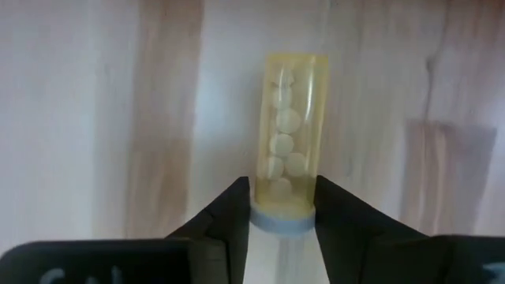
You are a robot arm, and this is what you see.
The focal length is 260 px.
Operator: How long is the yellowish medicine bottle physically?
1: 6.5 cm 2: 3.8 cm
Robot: 1
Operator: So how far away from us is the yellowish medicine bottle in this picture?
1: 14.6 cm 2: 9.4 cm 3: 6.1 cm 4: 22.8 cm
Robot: 2
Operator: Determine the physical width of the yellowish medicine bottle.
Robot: 2.3 cm
